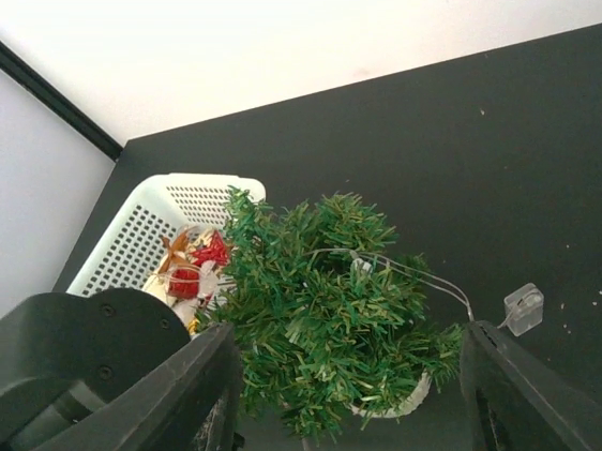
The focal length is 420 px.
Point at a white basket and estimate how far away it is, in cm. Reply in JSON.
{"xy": [169, 203], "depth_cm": 68.6}
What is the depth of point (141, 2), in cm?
69.3
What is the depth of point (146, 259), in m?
0.669
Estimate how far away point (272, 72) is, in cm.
78.9
